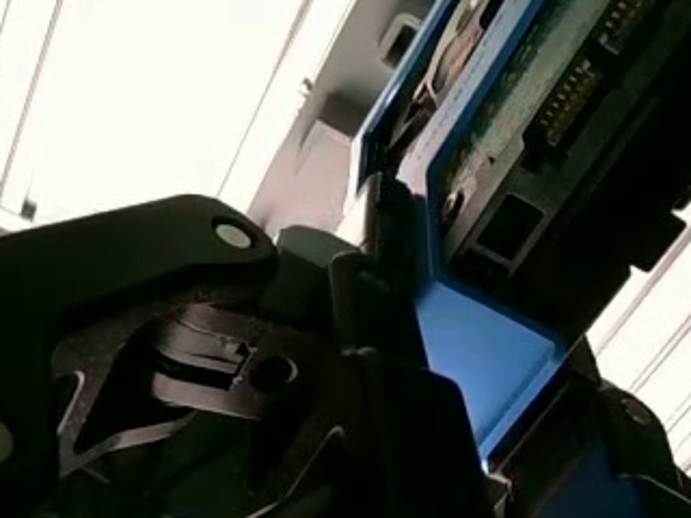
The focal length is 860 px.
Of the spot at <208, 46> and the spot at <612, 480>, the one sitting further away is the spot at <208, 46>.
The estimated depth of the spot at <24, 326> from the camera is 0.082 m.
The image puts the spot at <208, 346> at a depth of 0.108 m.
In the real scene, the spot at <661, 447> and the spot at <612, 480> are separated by 0.017 m, point to point.
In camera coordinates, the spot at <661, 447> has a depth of 0.120 m.
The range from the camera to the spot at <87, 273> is 0.093 m.
